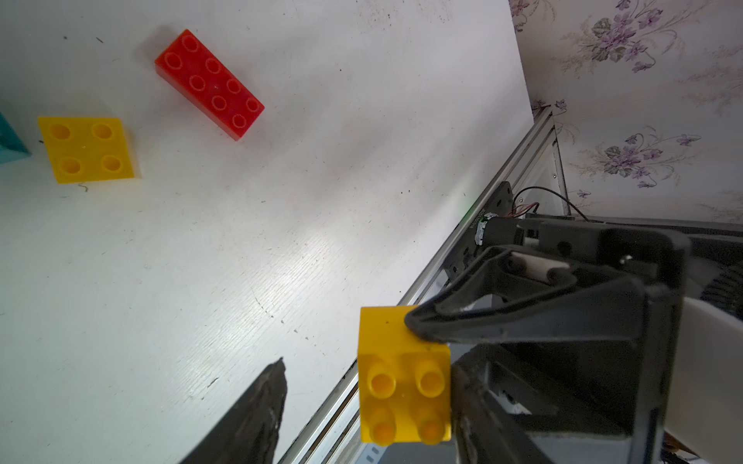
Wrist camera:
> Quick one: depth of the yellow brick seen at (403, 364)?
about 9.1 cm
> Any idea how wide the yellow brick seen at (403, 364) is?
about 3.2 cm
